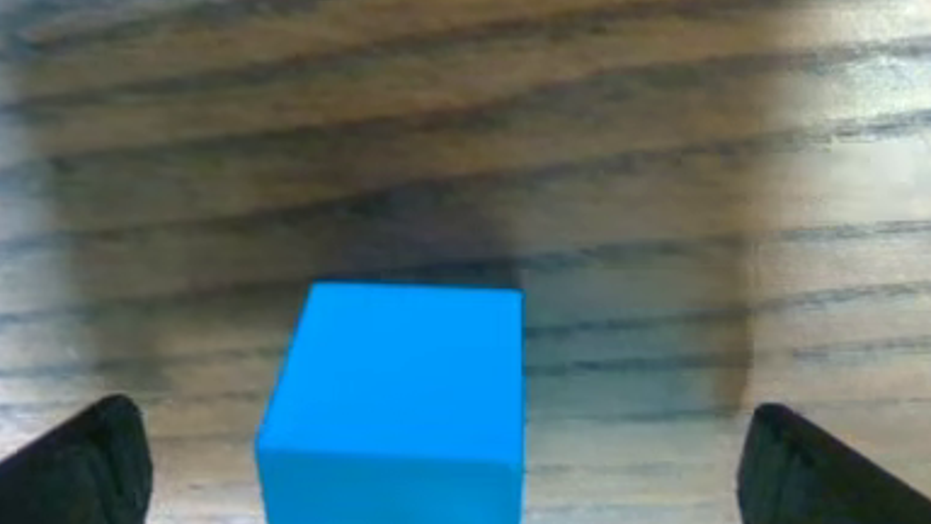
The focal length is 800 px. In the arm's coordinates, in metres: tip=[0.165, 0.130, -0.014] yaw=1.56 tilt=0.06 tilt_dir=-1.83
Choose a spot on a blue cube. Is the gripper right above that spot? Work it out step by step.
Blue cube: at (398, 447)
Where the gripper would land: (442, 443)
Gap right in the image ~ -0.003 m
Gap up in the image ~ 0.017 m
Image right, in the arm's axes = (cos(yaw), sin(yaw)) = (cos(1.56), sin(1.56)) = (0.011, 1.000)
Image up, in the arm's axes = (-sin(yaw), cos(yaw)) = (-1.000, 0.011)
Move = gap right * image right + gap up * image up = -0.003 * (0.011, 1.000) + 0.017 * (-1.000, 0.011) = (-0.017, -0.003) m
Goal = tip + move = (0.165, 0.130) + (-0.017, -0.003) = (0.148, 0.127) m
Distance to move = sqrt((-0.017)**2 + (-0.003)**2) = 0.017 m
Lined up (within 0.02 m)? 0.017 < 0.02, so yes
